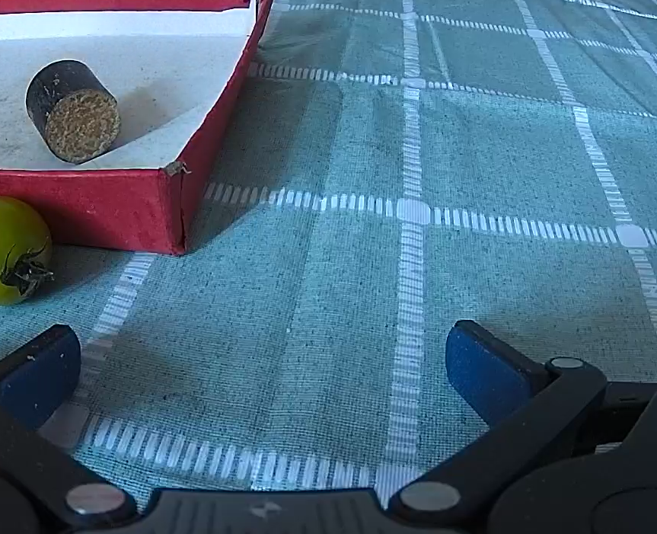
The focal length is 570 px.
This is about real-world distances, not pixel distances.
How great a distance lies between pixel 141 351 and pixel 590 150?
21.1cm

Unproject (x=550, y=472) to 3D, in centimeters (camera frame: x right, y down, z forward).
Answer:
(2.7, 2.6, 6.3)

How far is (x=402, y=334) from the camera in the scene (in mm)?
166

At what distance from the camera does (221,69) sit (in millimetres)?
273

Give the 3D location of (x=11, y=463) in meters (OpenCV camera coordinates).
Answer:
(-0.038, 0.026, 0.060)

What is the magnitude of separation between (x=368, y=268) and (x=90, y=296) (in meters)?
0.089

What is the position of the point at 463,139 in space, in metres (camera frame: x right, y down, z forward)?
(0.061, -0.055, 0.244)

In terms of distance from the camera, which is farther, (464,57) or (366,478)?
(464,57)

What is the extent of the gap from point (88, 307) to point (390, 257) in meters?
0.098

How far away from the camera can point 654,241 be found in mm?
199

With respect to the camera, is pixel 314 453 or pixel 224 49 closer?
pixel 314 453

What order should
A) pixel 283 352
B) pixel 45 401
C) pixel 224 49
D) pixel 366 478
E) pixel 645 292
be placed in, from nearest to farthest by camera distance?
1. pixel 45 401
2. pixel 366 478
3. pixel 283 352
4. pixel 645 292
5. pixel 224 49

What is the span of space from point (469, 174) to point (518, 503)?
0.181 meters

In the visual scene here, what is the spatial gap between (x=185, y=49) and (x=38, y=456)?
0.887 feet

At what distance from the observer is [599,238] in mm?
200

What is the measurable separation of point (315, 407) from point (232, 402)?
22 millimetres

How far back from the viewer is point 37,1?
0.292 meters

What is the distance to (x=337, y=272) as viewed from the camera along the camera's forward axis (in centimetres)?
18.1

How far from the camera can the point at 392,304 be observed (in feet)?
0.569

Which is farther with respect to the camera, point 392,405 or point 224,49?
point 224,49

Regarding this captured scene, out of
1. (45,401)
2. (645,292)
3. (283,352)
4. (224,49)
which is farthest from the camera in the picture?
(224,49)

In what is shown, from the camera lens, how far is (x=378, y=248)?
19.0 centimetres

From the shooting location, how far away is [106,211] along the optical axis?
0.552ft
